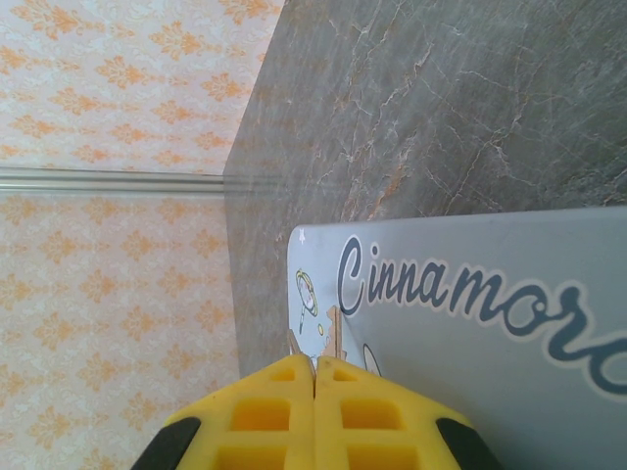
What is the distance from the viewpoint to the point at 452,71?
174mm

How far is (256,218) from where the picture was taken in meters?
0.505

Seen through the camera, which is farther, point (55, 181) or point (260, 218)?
point (55, 181)

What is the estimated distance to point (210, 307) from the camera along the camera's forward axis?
2.354 feet

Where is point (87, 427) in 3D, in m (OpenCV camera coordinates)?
(-0.360, 0.306, 0.594)

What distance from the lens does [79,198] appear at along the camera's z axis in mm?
690

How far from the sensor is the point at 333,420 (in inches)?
2.52

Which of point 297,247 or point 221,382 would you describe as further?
point 221,382

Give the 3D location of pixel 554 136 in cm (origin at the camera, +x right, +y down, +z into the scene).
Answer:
(8.1, -3.3, 13.1)

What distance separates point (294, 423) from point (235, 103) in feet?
1.816

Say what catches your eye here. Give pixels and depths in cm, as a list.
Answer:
- thin brassy key (333, 333): 12.4 cm

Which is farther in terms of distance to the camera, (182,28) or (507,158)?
(182,28)

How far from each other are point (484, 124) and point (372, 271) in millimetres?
95

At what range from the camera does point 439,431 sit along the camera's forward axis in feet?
0.199

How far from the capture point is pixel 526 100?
14.0 centimetres

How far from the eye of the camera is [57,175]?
0.664 m

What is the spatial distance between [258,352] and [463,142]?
1.396 feet

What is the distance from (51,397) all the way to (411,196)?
66.2 cm
